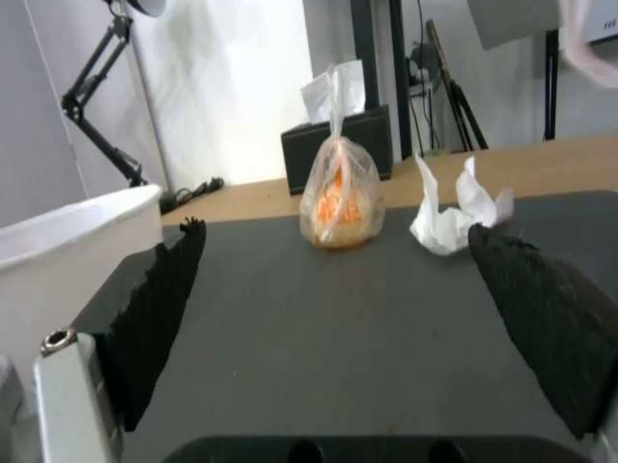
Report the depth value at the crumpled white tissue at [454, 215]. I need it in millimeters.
Roughly 280 millimeters.
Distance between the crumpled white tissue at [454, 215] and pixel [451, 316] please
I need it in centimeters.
Close to 7.5 centimeters.
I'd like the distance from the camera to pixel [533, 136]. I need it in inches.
About 95.1 inches from the camera.
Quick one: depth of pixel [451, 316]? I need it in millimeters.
239 millimeters or so.
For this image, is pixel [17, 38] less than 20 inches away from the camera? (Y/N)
N
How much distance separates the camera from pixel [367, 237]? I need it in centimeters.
The camera is 35.4 centimeters from pixel [367, 237].
